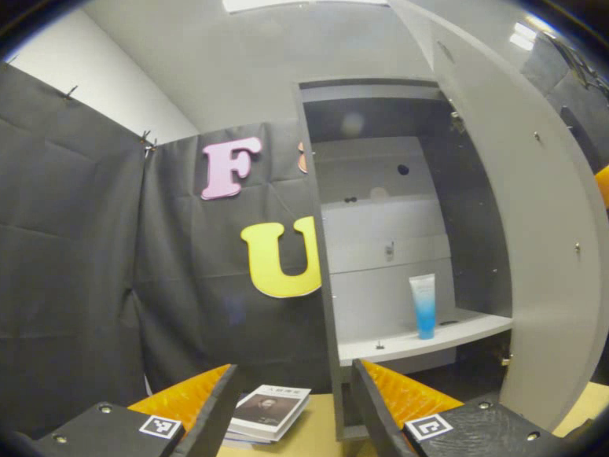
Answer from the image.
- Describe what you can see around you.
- I see an open grey cabinet with a blue and white tube standing on its shelf. Dark cloth hangs to the left, decorated with large colourful letters, and some books or booklets lie below it. My gripper's orange fingers are at the bottom of the view.
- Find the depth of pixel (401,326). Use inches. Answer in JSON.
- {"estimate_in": 21.6}
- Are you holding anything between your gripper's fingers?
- No, nothing is held between my gripper's fingers.
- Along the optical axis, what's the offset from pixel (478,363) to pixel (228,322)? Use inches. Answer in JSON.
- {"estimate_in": 17.2}
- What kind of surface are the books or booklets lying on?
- They are lying on a flat, yellowish-tan surface.
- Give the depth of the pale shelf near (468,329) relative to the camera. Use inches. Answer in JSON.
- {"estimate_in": 14.8}
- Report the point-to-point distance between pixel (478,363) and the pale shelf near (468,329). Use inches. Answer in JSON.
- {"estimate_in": 8.7}
